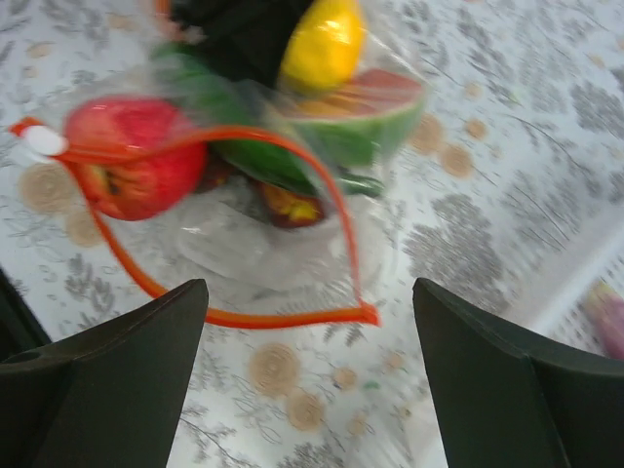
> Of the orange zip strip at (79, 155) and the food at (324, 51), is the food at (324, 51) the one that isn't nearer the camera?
yes
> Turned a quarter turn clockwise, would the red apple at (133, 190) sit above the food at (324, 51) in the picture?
yes
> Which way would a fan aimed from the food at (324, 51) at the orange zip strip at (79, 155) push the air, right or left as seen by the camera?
left
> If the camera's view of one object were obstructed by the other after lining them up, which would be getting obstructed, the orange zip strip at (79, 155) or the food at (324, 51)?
the food
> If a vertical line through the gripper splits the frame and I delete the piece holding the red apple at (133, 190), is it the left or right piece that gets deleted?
left
